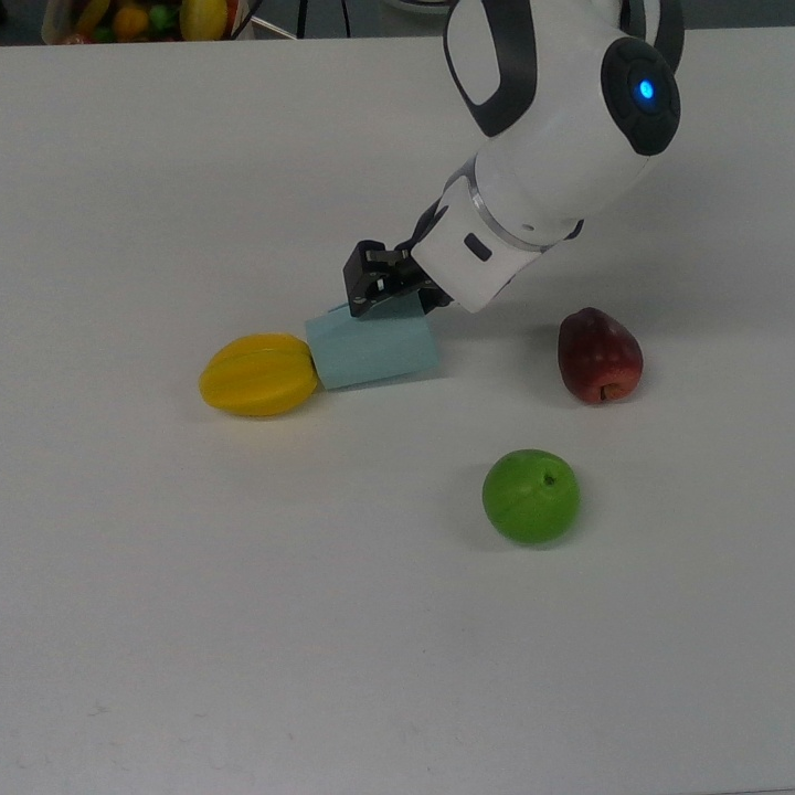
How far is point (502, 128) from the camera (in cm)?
64.9
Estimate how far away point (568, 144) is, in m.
0.607
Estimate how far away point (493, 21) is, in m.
0.622
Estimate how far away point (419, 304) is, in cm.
89.5
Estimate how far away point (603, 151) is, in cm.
60.0
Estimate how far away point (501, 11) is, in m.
0.620
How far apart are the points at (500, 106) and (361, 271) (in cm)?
19.8
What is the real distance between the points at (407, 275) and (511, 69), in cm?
21.9
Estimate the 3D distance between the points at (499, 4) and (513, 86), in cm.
5.2
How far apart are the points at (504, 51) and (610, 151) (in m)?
0.096
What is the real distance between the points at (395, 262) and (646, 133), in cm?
25.3
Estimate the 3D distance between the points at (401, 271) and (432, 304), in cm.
9.8
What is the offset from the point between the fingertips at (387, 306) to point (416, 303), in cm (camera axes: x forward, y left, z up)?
1.6, -2.5, 0.5
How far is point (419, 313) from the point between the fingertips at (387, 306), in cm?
3.1
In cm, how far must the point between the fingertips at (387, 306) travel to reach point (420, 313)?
3.1
